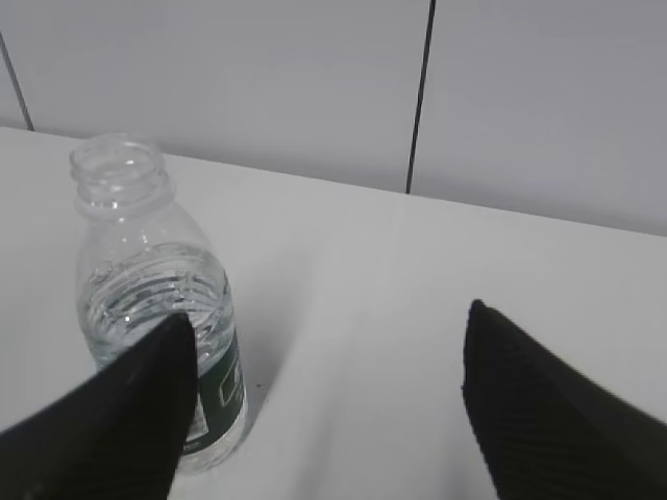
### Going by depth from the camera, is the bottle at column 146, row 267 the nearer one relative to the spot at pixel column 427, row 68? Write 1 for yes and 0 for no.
1

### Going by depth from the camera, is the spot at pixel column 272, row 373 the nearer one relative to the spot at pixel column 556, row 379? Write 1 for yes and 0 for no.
0

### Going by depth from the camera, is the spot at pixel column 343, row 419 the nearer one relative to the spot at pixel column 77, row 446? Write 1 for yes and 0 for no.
0

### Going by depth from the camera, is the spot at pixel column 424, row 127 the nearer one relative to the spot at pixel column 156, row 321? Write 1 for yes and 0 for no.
0

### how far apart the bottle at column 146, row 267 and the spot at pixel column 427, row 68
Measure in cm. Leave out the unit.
31.3

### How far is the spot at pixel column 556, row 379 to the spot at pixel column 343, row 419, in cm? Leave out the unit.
22.6

